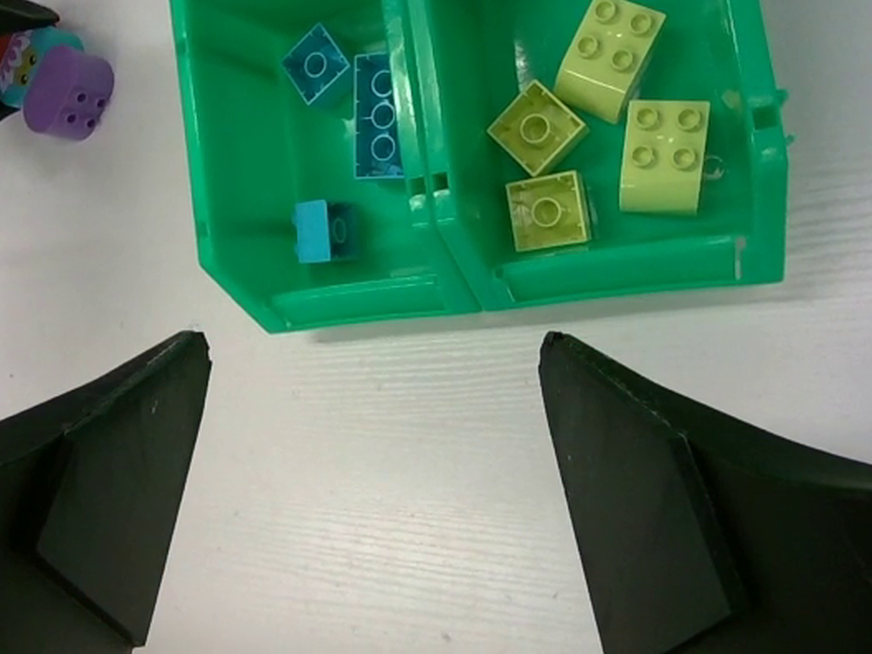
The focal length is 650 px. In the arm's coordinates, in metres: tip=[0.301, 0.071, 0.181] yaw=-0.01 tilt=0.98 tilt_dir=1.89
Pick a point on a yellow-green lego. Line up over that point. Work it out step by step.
Yellow-green lego: pixel (610, 52)
Going straight down, the gripper lands at: (545, 315)
Error right in the image ~ 0.036 m
Error up in the image ~ 0.114 m
Image right, in the arm's axes = (cos(yaw), sin(yaw)) = (cos(-0.01), sin(-0.01)) = (1.000, -0.010)
Image up, in the arm's axes = (-sin(yaw), cos(yaw)) = (0.010, 1.000)
Move = error right * image right + error up * image up = 0.036 * (1.000, -0.010) + 0.114 * (0.010, 1.000) = (0.037, 0.114) m
New position = tip + move = (0.301, 0.071) + (0.037, 0.114) = (0.338, 0.185) m
Distance to move = sqrt(0.037**2 + 0.114**2) = 0.120 m
Lined up already (within 0.02 m)? 0.120 >= 0.02, so no
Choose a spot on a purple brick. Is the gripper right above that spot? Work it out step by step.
Purple brick: pixel (70, 91)
Going straight down, the gripper lands at: (545, 315)
Error right in the image ~ -0.296 m
Error up in the image ~ 0.144 m
Image right, in the arm's axes = (cos(yaw), sin(yaw)) = (cos(-0.01), sin(-0.01)) = (1.000, -0.010)
Image up, in the arm's axes = (-sin(yaw), cos(yaw)) = (0.010, 1.000)
Move = error right * image right + error up * image up = -0.296 * (1.000, -0.010) + 0.144 * (0.010, 1.000) = (-0.295, 0.147) m
New position = tip + move = (0.301, 0.071) + (-0.295, 0.147) = (0.006, 0.218) m
Distance to move = sqrt((-0.295)**2 + 0.147**2) = 0.330 m
Lined up (within 0.02 m)? 0.330 >= 0.02, so no
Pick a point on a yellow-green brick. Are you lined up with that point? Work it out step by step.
Yellow-green brick: pixel (668, 132)
Going straight down, the gripper lands at: (545, 315)
Error right in the image ~ 0.057 m
Error up in the image ~ 0.077 m
Image right, in the arm's axes = (cos(yaw), sin(yaw)) = (cos(-0.01), sin(-0.01)) = (1.000, -0.010)
Image up, in the arm's axes = (-sin(yaw), cos(yaw)) = (0.010, 1.000)
Move = error right * image right + error up * image up = 0.057 * (1.000, -0.010) + 0.077 * (0.010, 1.000) = (0.058, 0.076) m
New position = tip + move = (0.301, 0.071) + (0.058, 0.076) = (0.359, 0.147) m
Distance to move = sqrt(0.058**2 + 0.076**2) = 0.096 m
Lined up (within 0.02 m)? 0.096 >= 0.02, so no
